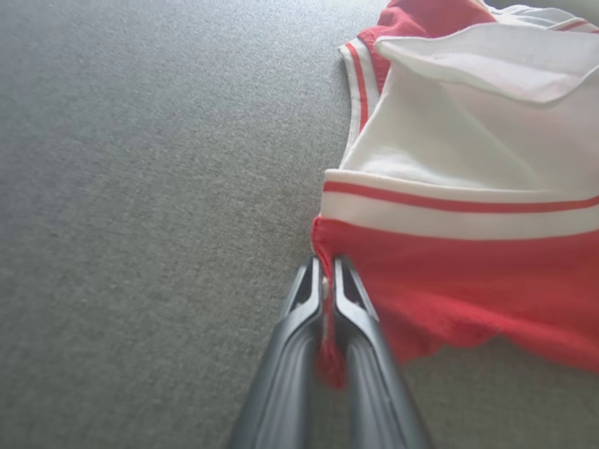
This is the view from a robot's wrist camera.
* **camera depth of the garment at [488, 280]:** 10 cm
* **the point at [194, 46] to the garment at [488, 280] straight line:** 17 cm
* **estimated depth of the point at [575, 369]:** 9 cm
* **3D distance between the point at [568, 348] and the point at [246, 298]:** 10 cm
* **depth of the point at [246, 298]:** 9 cm
* **the point at [579, 334] range from camera:** 9 cm
